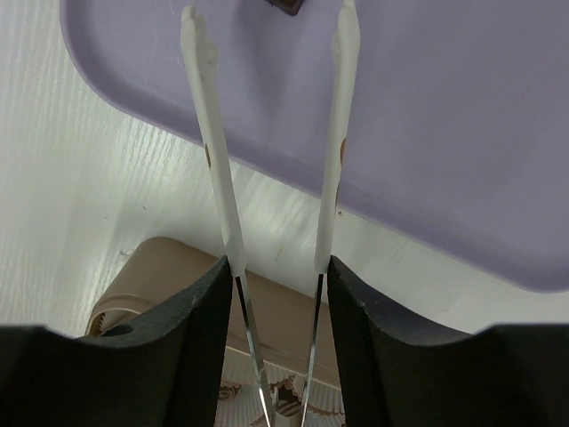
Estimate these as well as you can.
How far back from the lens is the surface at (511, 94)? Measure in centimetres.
16.2
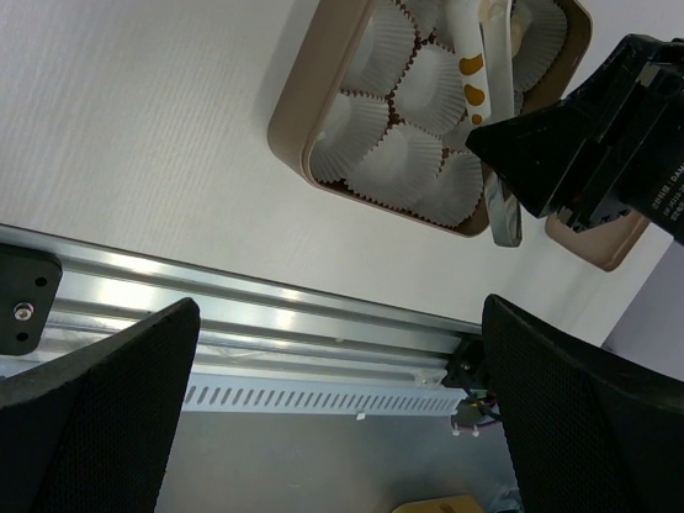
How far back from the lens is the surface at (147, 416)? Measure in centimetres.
11.2
